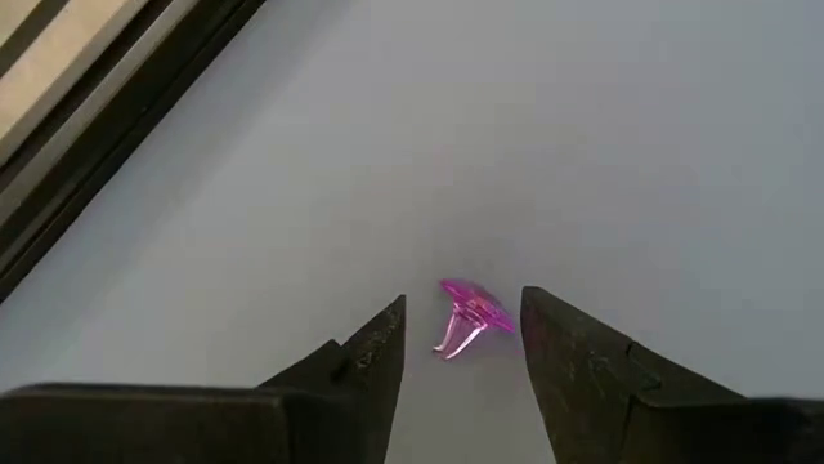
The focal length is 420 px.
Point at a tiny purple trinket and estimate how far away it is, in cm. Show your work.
Pixel: (479, 313)
Edge pixels: (448, 278), (474, 338)
Apparent size = √((474 − 448)² + (338 − 278)²) = 65 px
Real size ≈ 1.9 cm
Distance = focal length × real size / apparent size = 420 × 1.9 / 65 = 12.3 cm
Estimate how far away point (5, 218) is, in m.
0.126
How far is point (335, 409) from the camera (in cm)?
4.8
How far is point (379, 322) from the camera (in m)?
0.084
